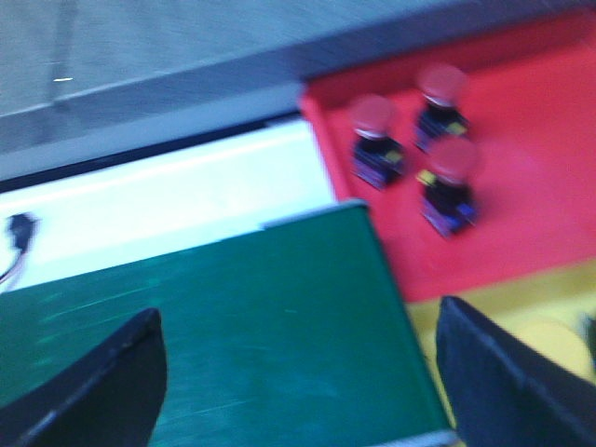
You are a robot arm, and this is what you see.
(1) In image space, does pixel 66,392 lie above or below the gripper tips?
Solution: In the picture, pixel 66,392 is below the gripper tips.
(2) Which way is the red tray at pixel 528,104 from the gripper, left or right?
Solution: For alignment with the red tray at pixel 528,104, the direction of travel is right.
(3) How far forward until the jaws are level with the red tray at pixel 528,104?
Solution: Along the gripper's pointing direction, the red tray at pixel 528,104 lies ahead of the fingertips by 14.1 in.
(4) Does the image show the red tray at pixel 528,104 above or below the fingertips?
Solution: In the image, the red tray at pixel 528,104 is above the fingertips.
